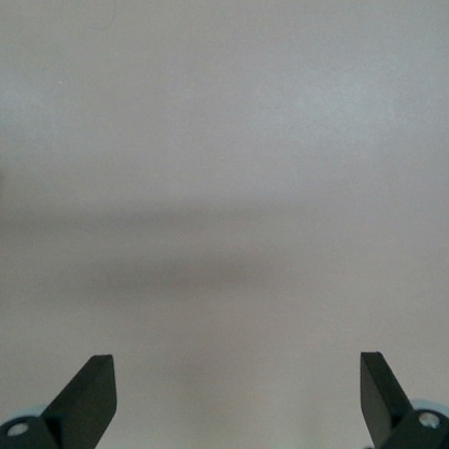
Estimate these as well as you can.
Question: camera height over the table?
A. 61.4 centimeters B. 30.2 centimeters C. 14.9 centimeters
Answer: A. 61.4 centimeters

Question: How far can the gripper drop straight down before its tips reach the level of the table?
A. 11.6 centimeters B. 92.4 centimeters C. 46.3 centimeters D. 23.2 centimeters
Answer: C. 46.3 centimeters

